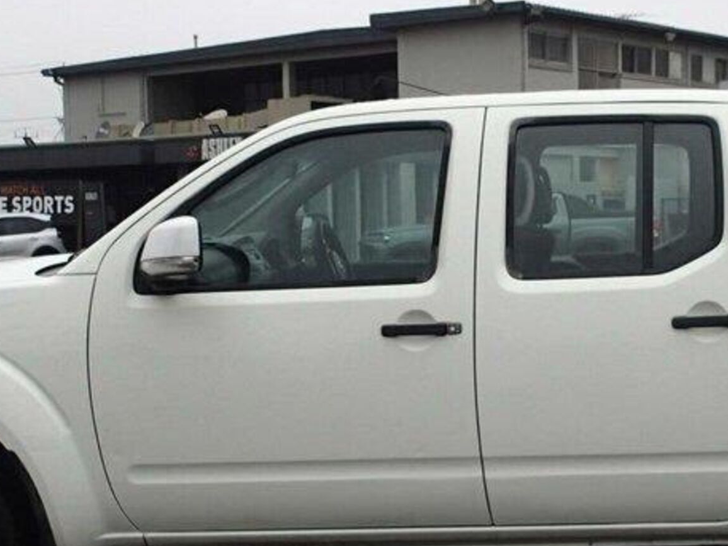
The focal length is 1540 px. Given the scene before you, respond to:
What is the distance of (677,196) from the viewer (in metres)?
5.06

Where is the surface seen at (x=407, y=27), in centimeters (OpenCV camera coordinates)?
(131, -706, 4551)

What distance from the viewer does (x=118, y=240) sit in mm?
5406

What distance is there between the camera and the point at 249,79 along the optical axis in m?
53.7

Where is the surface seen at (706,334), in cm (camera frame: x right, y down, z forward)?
(110, 19, 491)

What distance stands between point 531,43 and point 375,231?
127 feet

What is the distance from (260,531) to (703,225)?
5.92ft

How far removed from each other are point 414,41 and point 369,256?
134 feet

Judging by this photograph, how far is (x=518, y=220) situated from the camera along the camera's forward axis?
5126mm

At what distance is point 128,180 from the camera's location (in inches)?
1828

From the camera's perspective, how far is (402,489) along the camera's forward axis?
5.12 meters

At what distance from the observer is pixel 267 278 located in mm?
5278

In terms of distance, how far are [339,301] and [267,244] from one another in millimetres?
333

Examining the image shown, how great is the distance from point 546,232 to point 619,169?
0.32 metres

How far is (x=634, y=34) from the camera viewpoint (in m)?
45.2

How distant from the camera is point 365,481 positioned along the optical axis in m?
5.14

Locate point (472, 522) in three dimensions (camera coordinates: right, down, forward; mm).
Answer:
(355, 828, 5108)

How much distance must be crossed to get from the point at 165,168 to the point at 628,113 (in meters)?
41.0
